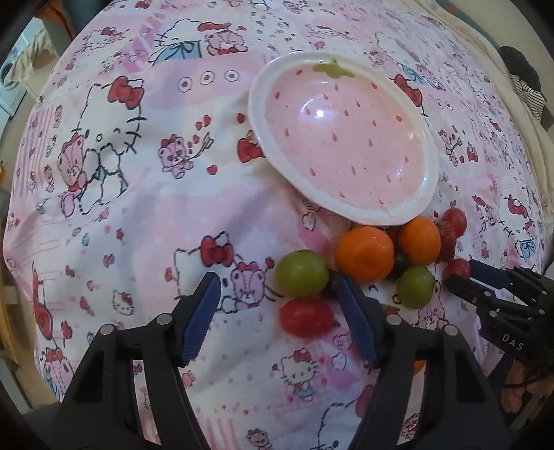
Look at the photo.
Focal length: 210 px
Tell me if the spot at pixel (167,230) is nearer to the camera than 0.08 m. no
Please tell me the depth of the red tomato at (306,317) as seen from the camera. 12.2 cm
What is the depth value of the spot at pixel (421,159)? 18.2 cm
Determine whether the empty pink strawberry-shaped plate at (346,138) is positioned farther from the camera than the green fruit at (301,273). yes
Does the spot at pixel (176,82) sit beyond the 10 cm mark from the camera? yes
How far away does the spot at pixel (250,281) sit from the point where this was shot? 13.5 cm
